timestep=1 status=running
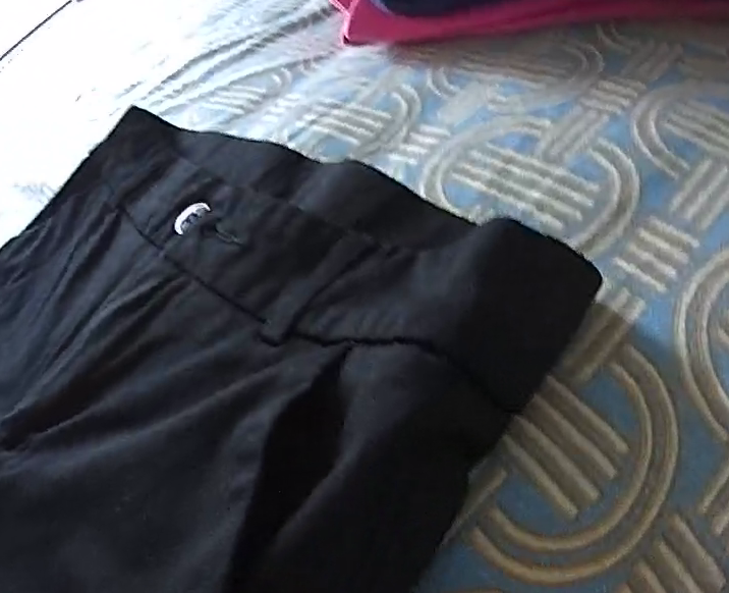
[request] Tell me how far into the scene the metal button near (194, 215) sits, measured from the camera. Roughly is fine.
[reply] 28 centimeters
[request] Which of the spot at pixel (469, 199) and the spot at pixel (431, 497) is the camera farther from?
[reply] the spot at pixel (469, 199)
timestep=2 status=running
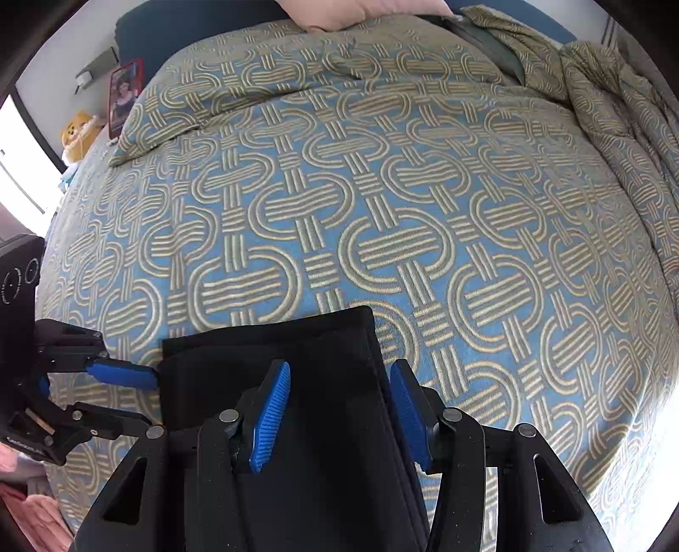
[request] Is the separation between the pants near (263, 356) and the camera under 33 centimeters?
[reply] yes
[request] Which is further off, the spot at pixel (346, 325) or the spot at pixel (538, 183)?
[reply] the spot at pixel (538, 183)
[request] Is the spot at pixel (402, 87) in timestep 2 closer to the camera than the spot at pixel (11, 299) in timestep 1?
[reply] yes
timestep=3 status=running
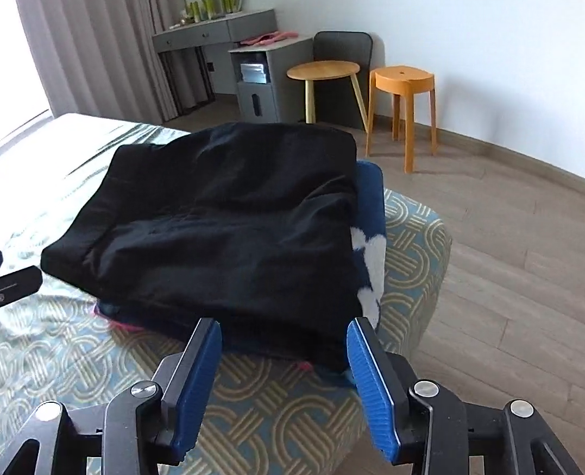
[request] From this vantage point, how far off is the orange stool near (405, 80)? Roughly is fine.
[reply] 128 centimeters
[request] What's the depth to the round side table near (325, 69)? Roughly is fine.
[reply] 165 centimeters
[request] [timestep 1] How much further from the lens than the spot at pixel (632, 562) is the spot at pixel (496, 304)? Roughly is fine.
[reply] 3 centimeters
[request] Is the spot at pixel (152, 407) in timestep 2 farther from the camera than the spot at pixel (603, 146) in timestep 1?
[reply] no
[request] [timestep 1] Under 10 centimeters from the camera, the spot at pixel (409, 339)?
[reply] no
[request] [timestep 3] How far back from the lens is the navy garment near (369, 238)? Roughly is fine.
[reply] 26 centimeters
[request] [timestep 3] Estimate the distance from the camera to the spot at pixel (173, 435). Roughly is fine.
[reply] 7 centimeters
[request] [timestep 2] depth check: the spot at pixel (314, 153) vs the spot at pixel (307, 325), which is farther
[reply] the spot at pixel (314, 153)
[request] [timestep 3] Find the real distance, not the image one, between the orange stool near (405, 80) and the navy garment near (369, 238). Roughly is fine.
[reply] 129 centimeters
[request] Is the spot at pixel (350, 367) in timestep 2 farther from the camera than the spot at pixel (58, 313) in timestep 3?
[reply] no
